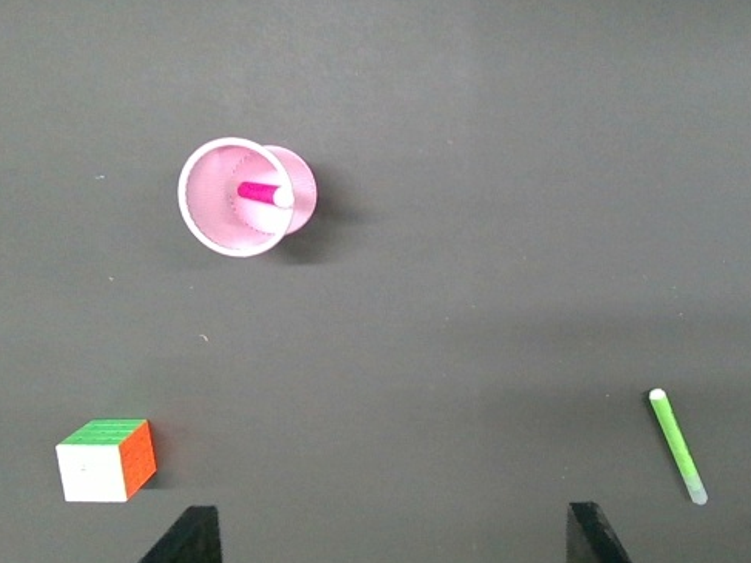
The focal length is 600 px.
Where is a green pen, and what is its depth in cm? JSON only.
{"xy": [660, 401], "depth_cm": 57.2}
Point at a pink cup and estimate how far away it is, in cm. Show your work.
Pixel: (245, 193)
Edge pixels: (179, 196), (315, 196)
Size in the image = 315 − 179 = 136 px
Physical size ≈ 11.6 cm
Depth = focal length × physical size ÷ size in the image = 600 × 11.6 ÷ 136 = 51.2 cm
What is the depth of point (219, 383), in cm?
60.0
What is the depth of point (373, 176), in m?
0.542
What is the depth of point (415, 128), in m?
0.530
